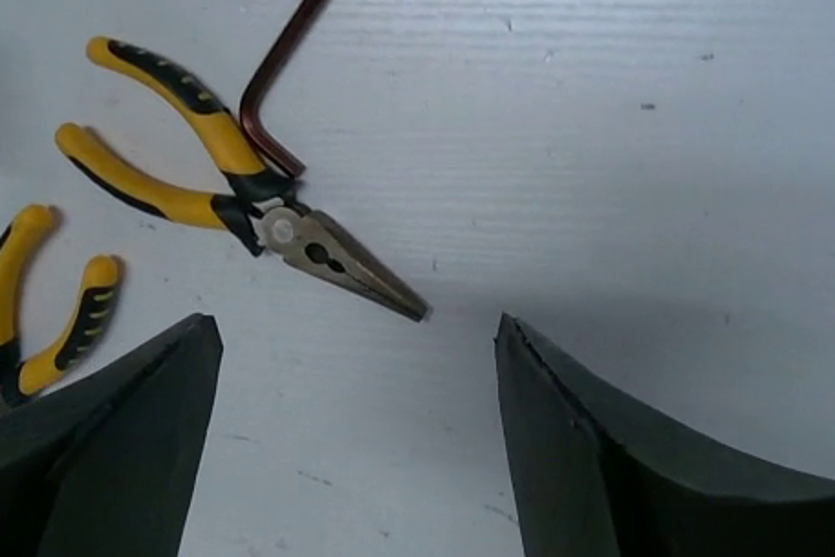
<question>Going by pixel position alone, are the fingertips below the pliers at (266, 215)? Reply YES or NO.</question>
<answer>YES.</answer>
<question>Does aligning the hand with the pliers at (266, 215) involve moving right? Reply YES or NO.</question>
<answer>NO.</answer>
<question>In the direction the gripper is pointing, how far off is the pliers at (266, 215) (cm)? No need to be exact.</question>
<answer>10 cm forward.</answer>
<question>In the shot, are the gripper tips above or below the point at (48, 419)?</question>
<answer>Above.</answer>
